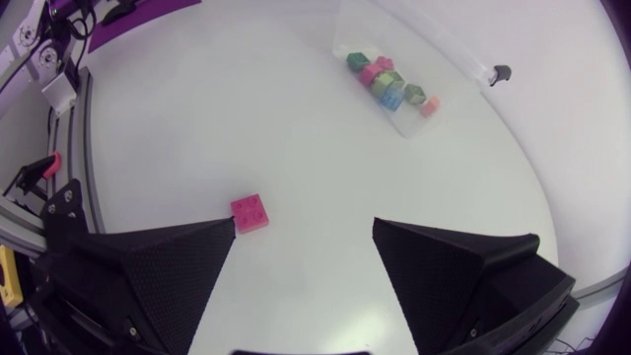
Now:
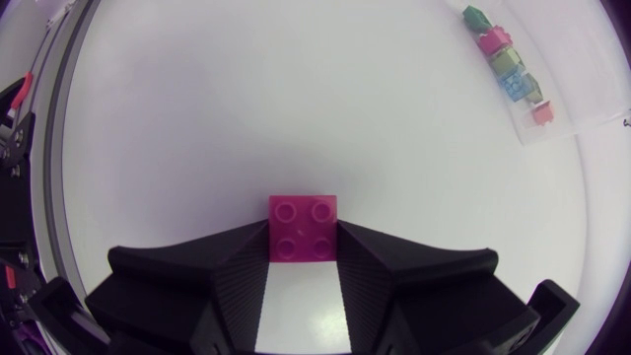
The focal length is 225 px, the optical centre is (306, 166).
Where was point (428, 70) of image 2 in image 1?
[312, 118]
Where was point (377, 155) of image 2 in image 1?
[283, 174]
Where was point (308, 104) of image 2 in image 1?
[243, 157]
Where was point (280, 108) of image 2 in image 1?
[230, 162]
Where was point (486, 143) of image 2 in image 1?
[364, 148]
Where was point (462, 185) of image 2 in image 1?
[345, 178]
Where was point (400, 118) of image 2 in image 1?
[295, 152]
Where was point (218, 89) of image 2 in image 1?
[197, 157]
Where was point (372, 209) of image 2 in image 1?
[285, 200]
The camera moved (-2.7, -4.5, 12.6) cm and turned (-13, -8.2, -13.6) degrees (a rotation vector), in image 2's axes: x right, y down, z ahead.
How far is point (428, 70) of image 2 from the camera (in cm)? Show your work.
Match in image 1: (312, 118)
Lens distortion: too large to triangulate
Depth by eye ≈ 15.6 cm
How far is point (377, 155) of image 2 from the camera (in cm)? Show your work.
Match in image 1: (283, 174)
Lens distortion: small
Corrected for the turn = (283, 174) rotated by (13, 8.2, 13.6) degrees = (320, 121)
Shift in x = 320 - 377 = -57 px
Pixels from centre = 320 - 306 = 14 px
Depth = (focal length · move right - pixels from centre · move ahead) / shift = (225 · (-2.7) - 14 · 12.6) / (-57) = (-607.5 - 176.4) / (-57) = -783.9 / (-57) = 13.8 cm
